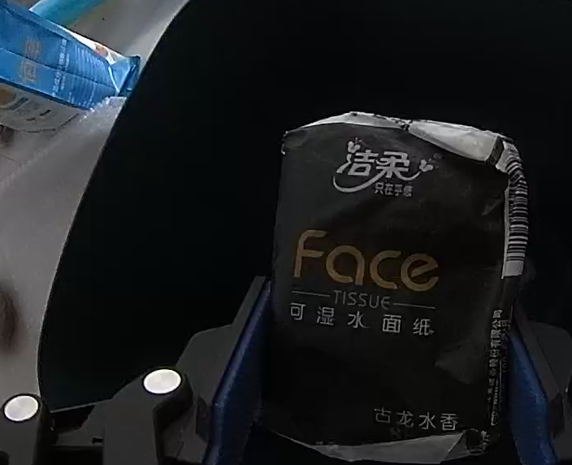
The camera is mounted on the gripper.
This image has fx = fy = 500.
1. I want to know how far the point at x=41, y=110 is from the camera. (Unit: millimetres)
446 millimetres
2. Estimate how far from the lens the point at x=443, y=17 is. (Unit: millimetres)
149 millimetres
3. Camera distance of the point at x=457, y=355? (Unit: millimetres)
96 millimetres
4. What's the range from the camera to the point at x=42, y=56? (Unit: millimetres)
418 millimetres
5. How much distance lies between the point at x=443, y=17 and the point at x=398, y=178, point to point? (Unit: millimetres)
81 millimetres
